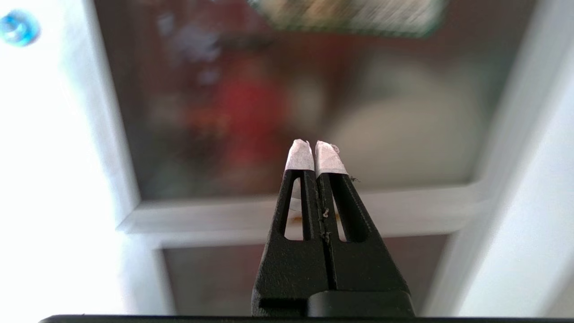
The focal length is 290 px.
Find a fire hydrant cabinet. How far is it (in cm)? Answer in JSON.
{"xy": [107, 148], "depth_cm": 40.7}
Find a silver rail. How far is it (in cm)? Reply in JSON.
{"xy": [406, 213], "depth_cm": 49.2}
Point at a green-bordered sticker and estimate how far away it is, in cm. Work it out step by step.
Pixel: (354, 15)
Endpoints: (266, 18), (441, 18)
Size in pixels = 441 - 266 = 175 px
Physical size: about 22.0 cm
Depth = focal length * physical size / size in pixels = 290 * 22.0 / 175 = 36.5 cm
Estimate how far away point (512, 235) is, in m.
0.504
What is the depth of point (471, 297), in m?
0.605
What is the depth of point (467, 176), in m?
0.475
